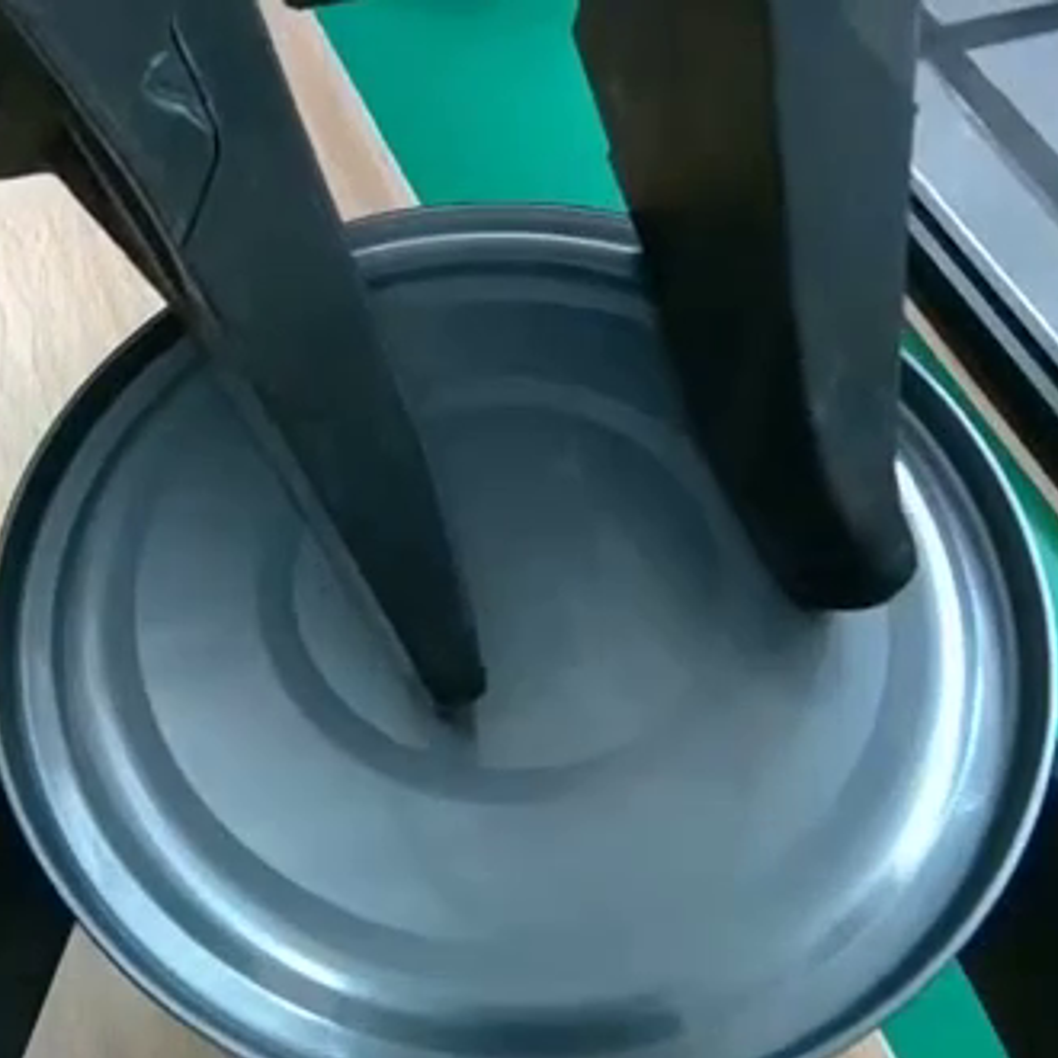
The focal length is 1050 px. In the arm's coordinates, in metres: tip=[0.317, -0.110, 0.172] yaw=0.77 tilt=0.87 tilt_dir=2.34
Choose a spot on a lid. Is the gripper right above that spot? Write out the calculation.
Lid: pixel (537, 918)
Where the gripper would land: (522, 754)
Offset right in the image ≈ -0.002 m
Offset up in the image ≈ -0.022 m
Image right, in the arm's axes = (cos(yaw), sin(yaw)) = (cos(0.77), sin(0.77)) = (0.718, 0.696)
Image up, in the arm's axes = (-sin(yaw), cos(yaw)) = (-0.696, 0.718)
Move = offset right * image right + offset up * image up = -0.002 * (0.718, 0.696) + (-0.022) * (-0.696, 0.718) = (0.014, -0.017) m
Target = tip + move = (0.317, -0.110) + (0.014, -0.017) = (0.331, -0.127) m
Distance to move = sqrt(0.014^2 + (-0.017)^2) = 0.022 m
Lined up (within 0.02 m)? 0.022 >= 0.02, so no
